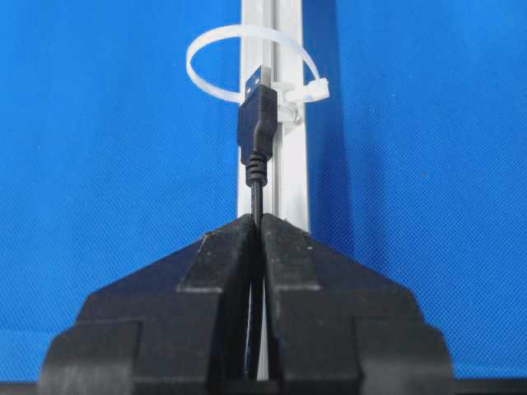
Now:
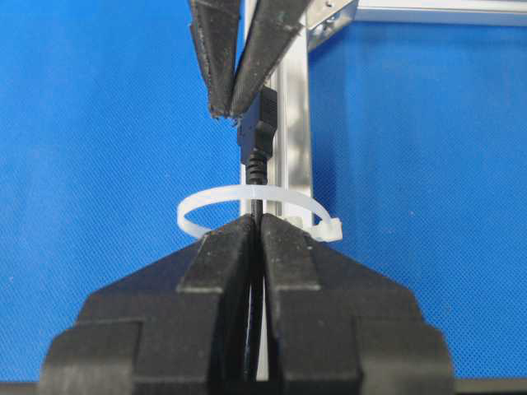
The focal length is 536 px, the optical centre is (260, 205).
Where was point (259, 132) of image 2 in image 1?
moved
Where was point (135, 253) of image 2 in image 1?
[148, 127]
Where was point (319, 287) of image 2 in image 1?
on the gripper
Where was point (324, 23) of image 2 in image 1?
out of view
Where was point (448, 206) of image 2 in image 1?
[426, 89]
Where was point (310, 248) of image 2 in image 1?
on the gripper
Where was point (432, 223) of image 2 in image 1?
[411, 103]
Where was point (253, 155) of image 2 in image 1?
moved
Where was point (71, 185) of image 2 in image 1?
[90, 73]
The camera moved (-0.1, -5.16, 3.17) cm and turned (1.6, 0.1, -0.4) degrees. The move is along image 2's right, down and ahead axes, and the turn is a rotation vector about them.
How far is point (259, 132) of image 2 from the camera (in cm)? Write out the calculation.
Match in image 1: it moved, so can't triangulate
Depth ≈ 15.4 cm
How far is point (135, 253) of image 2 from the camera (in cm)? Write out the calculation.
Match in image 1: (148, 127)
Lens distortion: small
Corrected for the turn = (148, 127) rotated by (-1.6, -0.1, 0.4) degrees = (148, 141)
Shift in y = 141 - 253 = -112 px
Pixels from centre = 141 - 205 = -64 px
Depth = (focal length · move down - pixels from centre · move ahead) / shift = (536 · (-5.16) - (-64) · 3.17) / (-112) = (-2765.76 - (-202.88)) / (-112) = -2562.88 / (-112) = 22.9 cm
